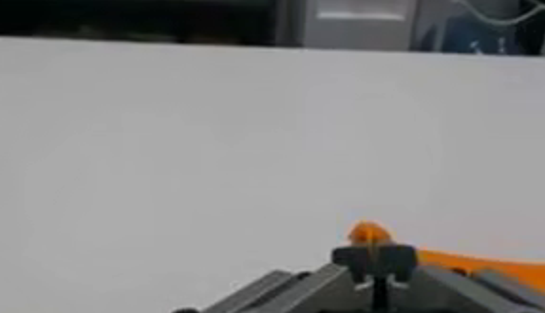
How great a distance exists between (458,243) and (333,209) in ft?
0.258

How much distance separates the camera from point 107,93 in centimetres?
49.8

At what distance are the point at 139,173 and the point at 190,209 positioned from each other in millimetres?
51

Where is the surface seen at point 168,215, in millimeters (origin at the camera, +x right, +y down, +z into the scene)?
(-61, 34, 383)

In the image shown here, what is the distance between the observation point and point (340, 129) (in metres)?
0.472

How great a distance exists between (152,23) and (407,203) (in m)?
1.607

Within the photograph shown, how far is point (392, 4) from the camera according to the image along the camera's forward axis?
1597mm

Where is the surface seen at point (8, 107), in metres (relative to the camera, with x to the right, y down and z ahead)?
(-0.191, -0.037, 0.475)

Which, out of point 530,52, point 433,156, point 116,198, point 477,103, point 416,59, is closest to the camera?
point 116,198

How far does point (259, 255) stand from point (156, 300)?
0.061 m

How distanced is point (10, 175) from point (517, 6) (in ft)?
6.001

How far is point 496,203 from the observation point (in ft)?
1.325

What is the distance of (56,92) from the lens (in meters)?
0.497

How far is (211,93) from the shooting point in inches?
19.94

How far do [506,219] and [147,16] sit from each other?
5.355ft

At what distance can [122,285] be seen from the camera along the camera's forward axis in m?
0.334

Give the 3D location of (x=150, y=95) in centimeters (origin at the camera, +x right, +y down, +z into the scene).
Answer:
(-9.4, -4.8, 49.9)

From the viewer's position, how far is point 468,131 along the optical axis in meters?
0.479

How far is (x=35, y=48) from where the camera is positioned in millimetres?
558

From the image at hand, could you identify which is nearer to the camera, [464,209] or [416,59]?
[464,209]

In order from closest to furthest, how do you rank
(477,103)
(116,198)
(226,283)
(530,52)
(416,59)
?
1. (226,283)
2. (116,198)
3. (477,103)
4. (416,59)
5. (530,52)

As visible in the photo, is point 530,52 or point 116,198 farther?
point 530,52

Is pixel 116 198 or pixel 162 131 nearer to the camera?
pixel 116 198
